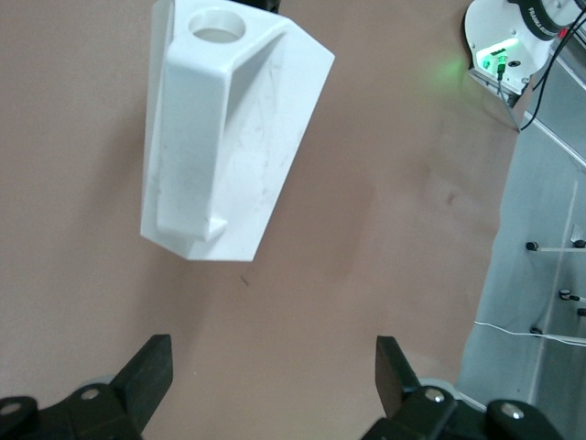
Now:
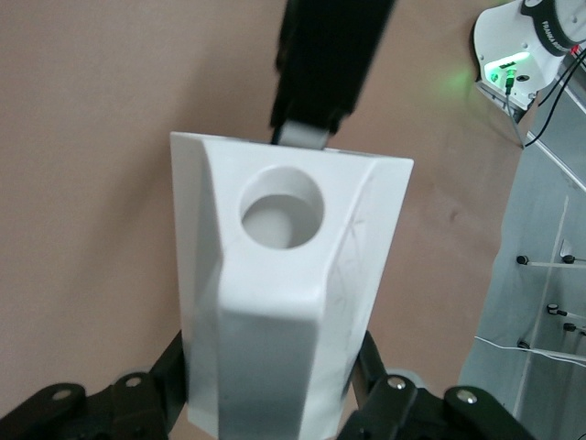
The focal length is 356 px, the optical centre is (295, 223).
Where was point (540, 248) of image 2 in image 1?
[550, 234]
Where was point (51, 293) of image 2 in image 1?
[82, 277]
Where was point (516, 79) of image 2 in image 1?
[508, 65]
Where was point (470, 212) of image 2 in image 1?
[467, 195]
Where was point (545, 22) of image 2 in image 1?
[531, 8]
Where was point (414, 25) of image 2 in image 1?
[405, 18]
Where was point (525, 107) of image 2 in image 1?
[519, 92]
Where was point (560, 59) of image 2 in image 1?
[549, 43]
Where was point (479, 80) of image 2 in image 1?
[471, 67]
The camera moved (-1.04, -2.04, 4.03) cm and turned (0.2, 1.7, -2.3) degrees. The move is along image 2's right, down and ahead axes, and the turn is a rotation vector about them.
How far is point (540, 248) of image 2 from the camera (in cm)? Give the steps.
Same point in image 1: (550, 234)
Lens distortion: small
Corrected for the turn = (550, 234) rotated by (-0.2, -1.7, 2.3) degrees = (534, 245)
Disparity in x = 534 - 540 = -6 px, too small to triangulate
Depth ≈ 219.6 cm
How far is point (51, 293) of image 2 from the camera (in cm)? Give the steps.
Same point in image 1: (82, 277)
Lens distortion: small
Corrected for the turn = (82, 277) rotated by (-0.2, -1.7, 2.3) degrees = (65, 270)
Disparity in y = 270 - 293 = -23 px
Pixels from centre = 270 - 223 = 47 px
Depth = (focal length × move down - pixels from centre × move ahead) / disparity = (356 × (-2.04) - 47 × 4.03) / (-23) = (-726.24 - 189.41) / (-23) = -915.65 / (-23) = 39.8 cm
